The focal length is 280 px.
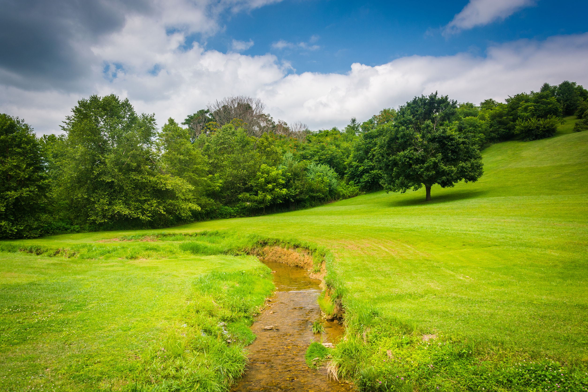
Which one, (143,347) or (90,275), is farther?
(90,275)

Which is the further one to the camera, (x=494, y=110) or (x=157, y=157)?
(x=494, y=110)

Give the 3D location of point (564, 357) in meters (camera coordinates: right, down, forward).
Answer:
(5.30, 3.16, 5.45)

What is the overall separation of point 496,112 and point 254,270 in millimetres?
88911

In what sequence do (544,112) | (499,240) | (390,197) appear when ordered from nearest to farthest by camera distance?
(499,240) → (390,197) → (544,112)

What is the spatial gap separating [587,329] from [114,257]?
22.5 meters

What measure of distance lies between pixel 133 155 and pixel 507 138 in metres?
89.2

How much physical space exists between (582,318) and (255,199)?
157 ft

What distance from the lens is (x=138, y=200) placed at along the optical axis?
34.8 metres

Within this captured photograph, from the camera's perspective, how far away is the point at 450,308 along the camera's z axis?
8.06 meters

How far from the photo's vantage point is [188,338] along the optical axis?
294 inches

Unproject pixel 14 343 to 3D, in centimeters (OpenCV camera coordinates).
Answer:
(-604, 319, 602)

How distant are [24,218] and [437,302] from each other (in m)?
35.4

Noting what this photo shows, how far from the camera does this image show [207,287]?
11844 mm

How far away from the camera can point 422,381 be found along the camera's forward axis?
18.8 feet

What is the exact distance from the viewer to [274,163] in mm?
59312

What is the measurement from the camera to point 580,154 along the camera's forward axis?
44.5 meters

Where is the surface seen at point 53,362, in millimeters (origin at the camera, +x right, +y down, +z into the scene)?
(-4761, 3288, 5504)

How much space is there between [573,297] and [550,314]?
1.73 m

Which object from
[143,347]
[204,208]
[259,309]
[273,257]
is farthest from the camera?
[204,208]

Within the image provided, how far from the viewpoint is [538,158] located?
51688 millimetres

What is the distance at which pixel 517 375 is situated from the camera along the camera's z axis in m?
5.24

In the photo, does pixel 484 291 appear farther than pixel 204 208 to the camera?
No
